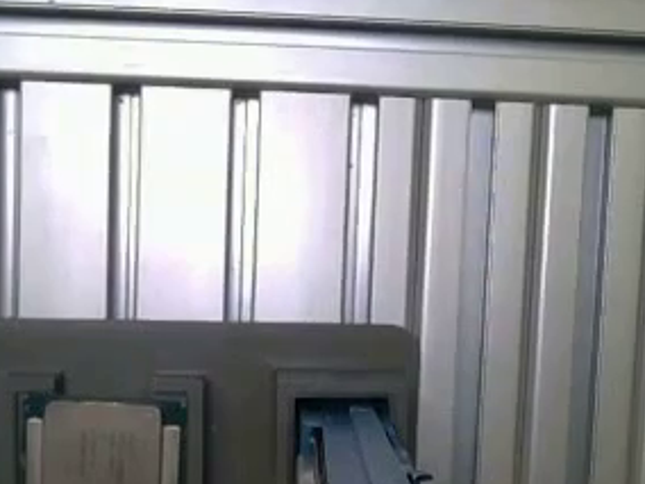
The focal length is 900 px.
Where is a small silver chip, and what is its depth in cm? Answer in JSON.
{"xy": [101, 444], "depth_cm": 28.3}
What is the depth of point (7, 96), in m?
0.295
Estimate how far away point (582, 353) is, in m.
0.309
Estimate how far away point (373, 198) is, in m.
0.300
